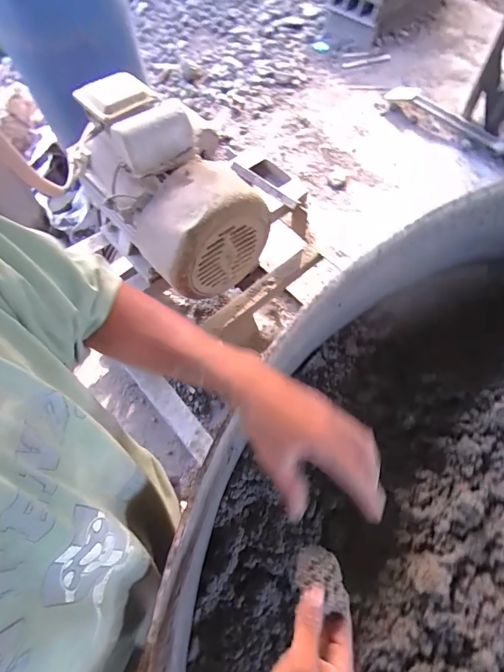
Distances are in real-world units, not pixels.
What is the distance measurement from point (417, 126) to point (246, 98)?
952 millimetres

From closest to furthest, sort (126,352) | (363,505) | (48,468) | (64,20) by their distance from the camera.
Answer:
(48,468) < (363,505) < (126,352) < (64,20)

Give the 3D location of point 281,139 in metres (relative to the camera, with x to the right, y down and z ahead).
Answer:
(0.156, -1.042, 2.054)

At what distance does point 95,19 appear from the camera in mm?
1357

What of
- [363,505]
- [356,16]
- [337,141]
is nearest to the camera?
[363,505]

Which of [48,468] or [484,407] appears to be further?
[484,407]

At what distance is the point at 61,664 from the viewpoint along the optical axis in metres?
0.248

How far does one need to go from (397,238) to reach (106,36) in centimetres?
147.2

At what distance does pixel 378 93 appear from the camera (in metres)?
2.176

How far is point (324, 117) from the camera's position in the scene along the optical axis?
6.976 ft

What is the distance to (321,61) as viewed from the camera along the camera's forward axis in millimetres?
2269

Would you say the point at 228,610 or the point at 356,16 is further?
the point at 356,16

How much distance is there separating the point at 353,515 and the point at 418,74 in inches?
101.56

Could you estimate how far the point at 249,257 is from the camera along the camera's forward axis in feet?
2.772

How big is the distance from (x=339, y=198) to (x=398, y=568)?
5.584ft

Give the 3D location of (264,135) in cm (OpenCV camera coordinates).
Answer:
(6.6, -107.4, 207.8)

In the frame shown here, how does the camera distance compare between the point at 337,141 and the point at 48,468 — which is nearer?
the point at 48,468

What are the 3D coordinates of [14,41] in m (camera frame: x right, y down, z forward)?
(-0.842, -1.044, 1.376)

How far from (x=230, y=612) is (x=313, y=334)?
1.344 feet

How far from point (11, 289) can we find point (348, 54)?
2772 millimetres

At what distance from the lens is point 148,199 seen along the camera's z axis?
71.0cm

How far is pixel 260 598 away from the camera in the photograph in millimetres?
540

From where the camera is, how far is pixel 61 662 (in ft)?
0.816
